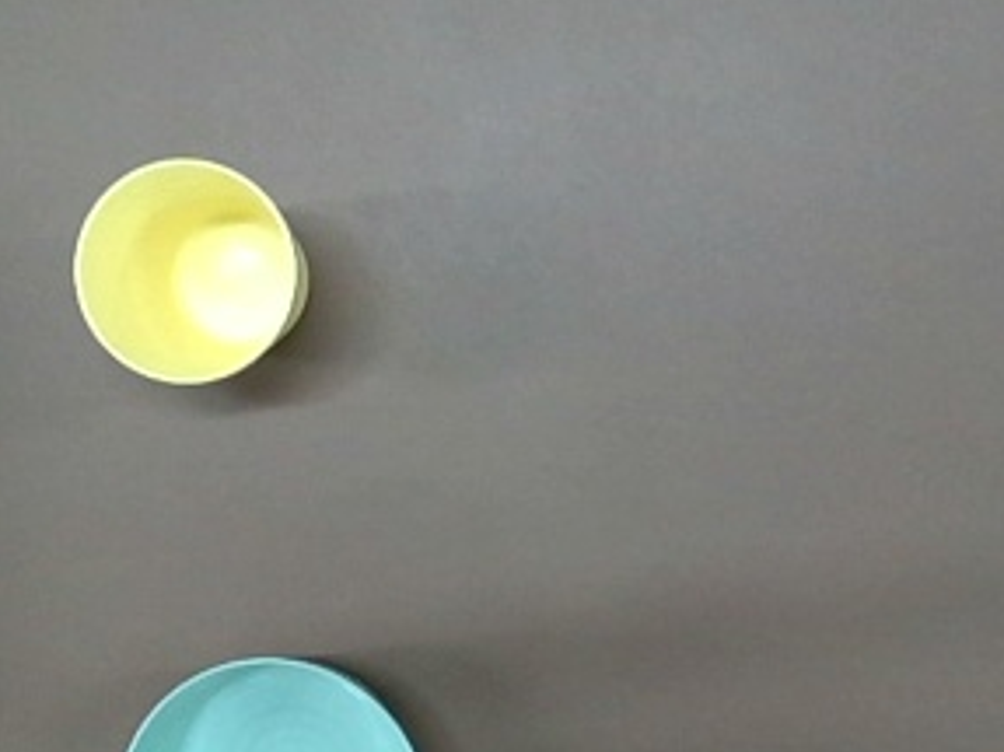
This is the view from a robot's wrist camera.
**Judging by the image, how wide do you think the cup at (x=187, y=260) is?
[1] 5.2 centimeters [2] 8.5 centimeters**
[2] 8.5 centimeters

**Checking: how far is the cup at (x=187, y=260) from my camera right now?
[1] 93.1 centimeters [2] 52.1 centimeters**
[2] 52.1 centimeters

